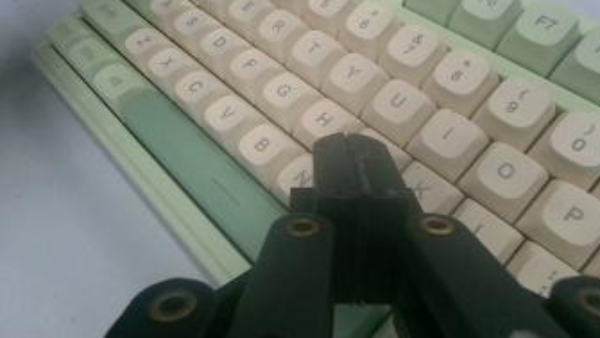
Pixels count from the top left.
Q1. Estimate depth: the point at (67, 201).
A1. Estimated at 166 millimetres.

Q2. Kindly provide the distance between the keyboard at (439, 70) and the point at (102, 50). It may not be in the frame, in which case answer "not visible".
A2. Looks like 133 millimetres.

